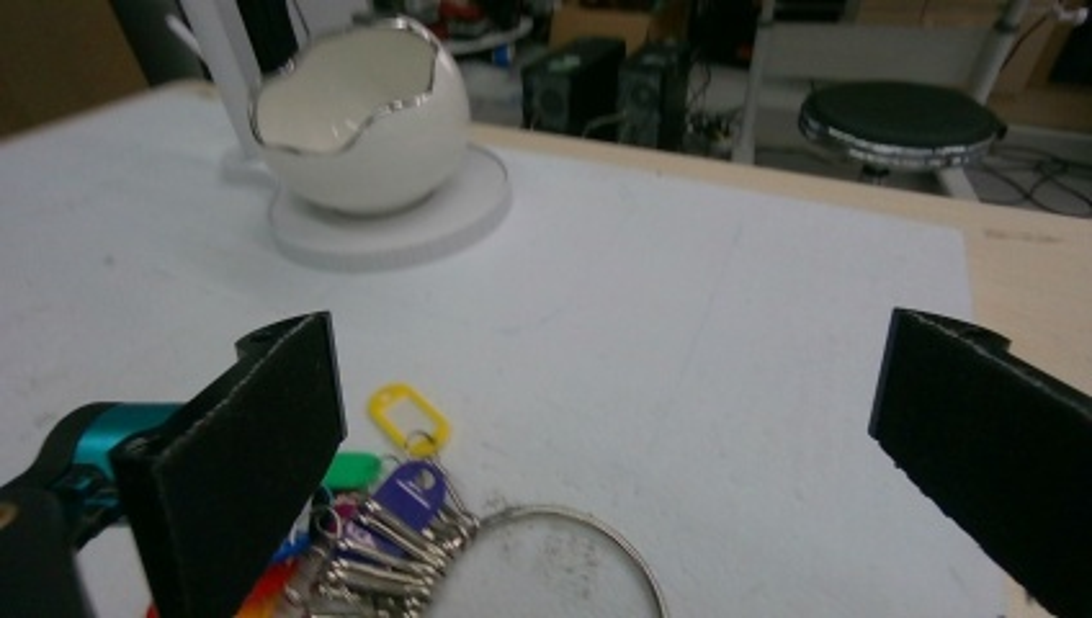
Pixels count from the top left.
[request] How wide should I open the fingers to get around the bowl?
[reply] 12.5 centimetres.
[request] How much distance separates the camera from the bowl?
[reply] 38.5 centimetres.
